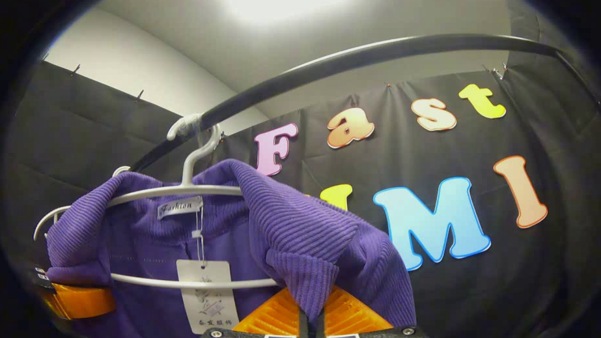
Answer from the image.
Can you tell me whether the point at (473, 172) or the point at (313, 276) is closer to the camera? The point at (313, 276) is closer to the camera.
Camera distance of the point at (472, 180)? Answer in millimetres. Its depth is about 511 millimeters.
What is the true 3D distance from the point at (285, 100) to the point at (472, 180)? Answer in millimetres. 2445 millimeters
Let me know the depth of the point at (220, 107). Answer in millimetres. I'd say 174 millimeters.
Of the two, the point at (285, 100) and the point at (331, 127), which one is farther back? The point at (285, 100) sits farther back.
